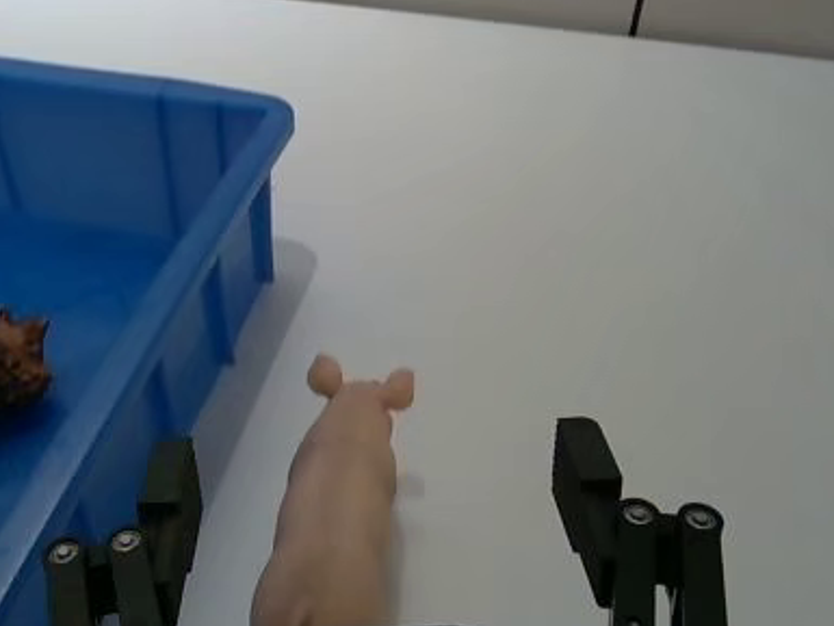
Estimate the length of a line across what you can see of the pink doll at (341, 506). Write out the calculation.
Real size ~ 2.8 cm
Edge pixels: (283, 501), (395, 512)
Size in the image = sqrt((395 - 283)**2 + (512 - 501)**2) = 113 px
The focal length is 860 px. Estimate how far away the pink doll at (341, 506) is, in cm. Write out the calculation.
Depth = focal length * real size / size in the image = 860 * 2.8 / 113 = 21.3 cm
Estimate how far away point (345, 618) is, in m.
0.184
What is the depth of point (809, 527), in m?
0.260
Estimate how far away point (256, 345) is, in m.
0.316
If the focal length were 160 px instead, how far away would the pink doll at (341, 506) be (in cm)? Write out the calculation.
Depth = focal length * real size / size in the image = 160 * 2.8 / 113 = 4.0 cm
